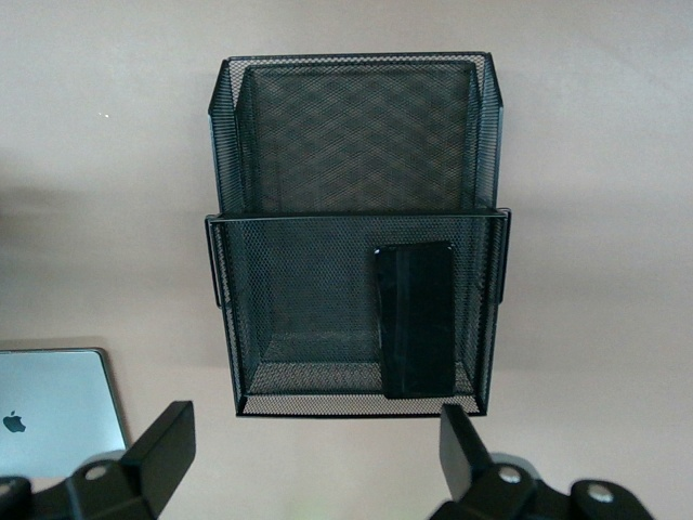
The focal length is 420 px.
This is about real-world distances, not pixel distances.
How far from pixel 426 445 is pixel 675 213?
43.7 centimetres

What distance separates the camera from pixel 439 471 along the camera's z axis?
2.027 ft

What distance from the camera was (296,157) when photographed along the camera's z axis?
1.573ft

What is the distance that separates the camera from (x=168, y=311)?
21.42 inches

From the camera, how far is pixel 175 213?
0.503m

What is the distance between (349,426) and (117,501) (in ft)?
1.750

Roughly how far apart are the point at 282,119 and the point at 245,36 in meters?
0.092

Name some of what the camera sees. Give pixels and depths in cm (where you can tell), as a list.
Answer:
- mesh basket (357, 141)
- long black slab (415, 321): 38.8 cm

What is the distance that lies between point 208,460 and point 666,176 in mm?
711

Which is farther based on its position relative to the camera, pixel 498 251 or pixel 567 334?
pixel 567 334

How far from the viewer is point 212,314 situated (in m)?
0.544

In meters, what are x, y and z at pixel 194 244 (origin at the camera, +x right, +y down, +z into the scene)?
(-0.190, -0.022, 0.514)

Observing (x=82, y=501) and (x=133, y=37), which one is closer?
(x=82, y=501)

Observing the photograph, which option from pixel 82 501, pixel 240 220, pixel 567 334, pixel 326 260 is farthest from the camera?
pixel 567 334

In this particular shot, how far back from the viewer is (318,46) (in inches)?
17.39

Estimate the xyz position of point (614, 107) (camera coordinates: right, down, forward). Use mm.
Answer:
(290, -169, 454)

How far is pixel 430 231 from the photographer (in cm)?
36.8

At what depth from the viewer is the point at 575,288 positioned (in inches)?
20.47
